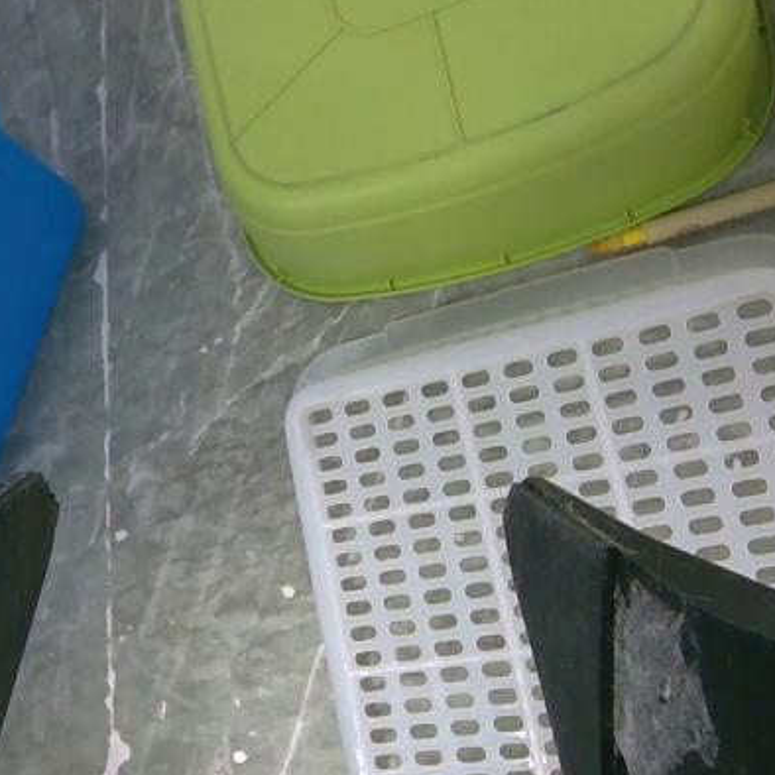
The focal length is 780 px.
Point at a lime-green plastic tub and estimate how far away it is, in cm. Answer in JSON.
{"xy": [439, 105], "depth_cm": 32.8}
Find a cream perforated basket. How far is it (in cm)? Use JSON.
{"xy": [693, 390], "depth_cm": 26.1}
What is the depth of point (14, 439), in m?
0.499
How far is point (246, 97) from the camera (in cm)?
36.4
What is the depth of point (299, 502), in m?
0.314
